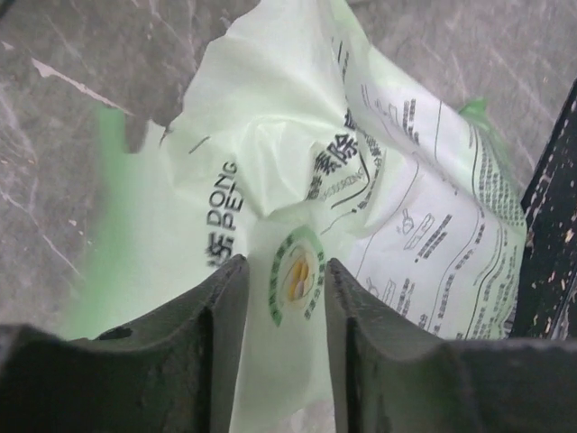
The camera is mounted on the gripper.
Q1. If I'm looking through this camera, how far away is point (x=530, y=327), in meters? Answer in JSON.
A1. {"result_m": 0.320}

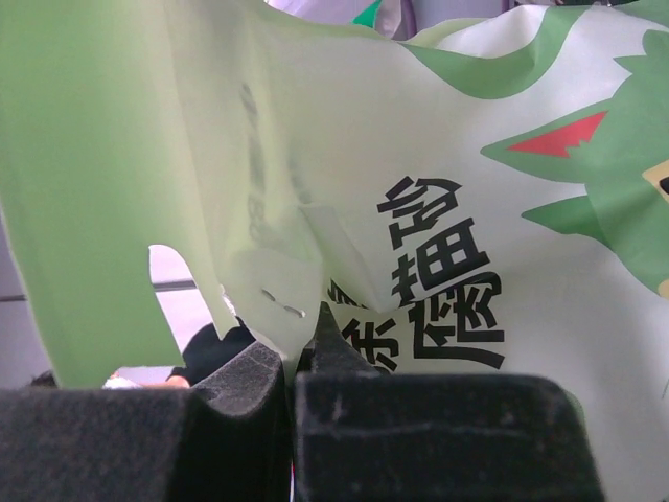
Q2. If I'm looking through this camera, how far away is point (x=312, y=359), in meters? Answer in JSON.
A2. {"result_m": 0.092}

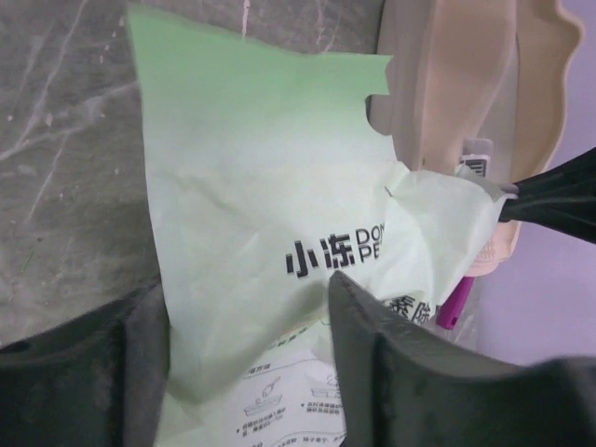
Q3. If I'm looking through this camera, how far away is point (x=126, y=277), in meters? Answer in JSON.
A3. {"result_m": 0.264}

